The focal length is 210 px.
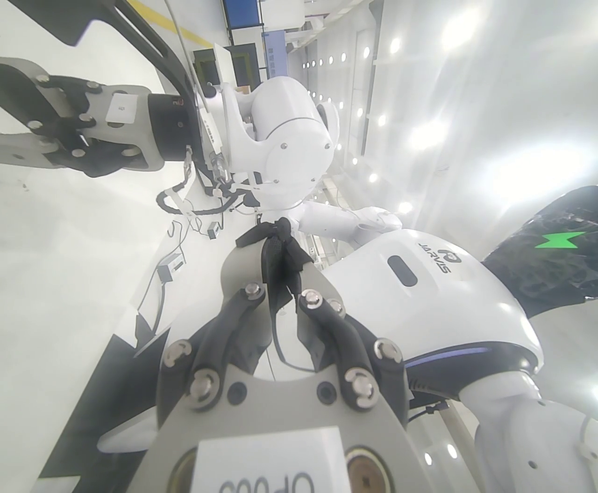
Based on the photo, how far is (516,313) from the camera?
0.989ft

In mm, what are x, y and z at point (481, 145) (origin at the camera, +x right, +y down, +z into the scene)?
(3104, -1584, 3335)

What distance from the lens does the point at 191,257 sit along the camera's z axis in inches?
79.08

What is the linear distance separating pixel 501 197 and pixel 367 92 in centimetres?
410.5

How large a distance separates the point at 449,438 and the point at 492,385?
457.3 cm

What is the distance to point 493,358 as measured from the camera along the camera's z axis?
0.278 metres

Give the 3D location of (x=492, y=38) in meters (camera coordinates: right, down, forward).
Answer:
(2.969, -2.993, 3.019)

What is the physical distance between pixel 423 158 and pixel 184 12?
177.29 inches

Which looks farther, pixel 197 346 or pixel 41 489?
pixel 41 489

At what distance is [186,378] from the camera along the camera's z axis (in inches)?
2.61

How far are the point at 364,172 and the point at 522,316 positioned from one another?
6.219 metres

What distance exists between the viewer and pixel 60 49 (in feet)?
1.008

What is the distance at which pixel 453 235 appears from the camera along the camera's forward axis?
3940 millimetres

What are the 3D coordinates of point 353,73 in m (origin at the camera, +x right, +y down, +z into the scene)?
(1.793, -4.647, 5.668)

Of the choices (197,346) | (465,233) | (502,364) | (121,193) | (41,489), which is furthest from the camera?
(465,233)

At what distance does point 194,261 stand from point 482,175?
448.1cm

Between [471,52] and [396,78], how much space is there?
1489mm

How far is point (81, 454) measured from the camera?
0.497m

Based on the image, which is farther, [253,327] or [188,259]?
[188,259]

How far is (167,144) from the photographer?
0.188 m

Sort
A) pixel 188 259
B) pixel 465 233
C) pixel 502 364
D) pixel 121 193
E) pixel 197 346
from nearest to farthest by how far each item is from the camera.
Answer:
pixel 197 346, pixel 502 364, pixel 121 193, pixel 188 259, pixel 465 233

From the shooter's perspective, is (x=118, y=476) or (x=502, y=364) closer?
(x=502, y=364)

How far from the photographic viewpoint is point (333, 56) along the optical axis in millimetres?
6132
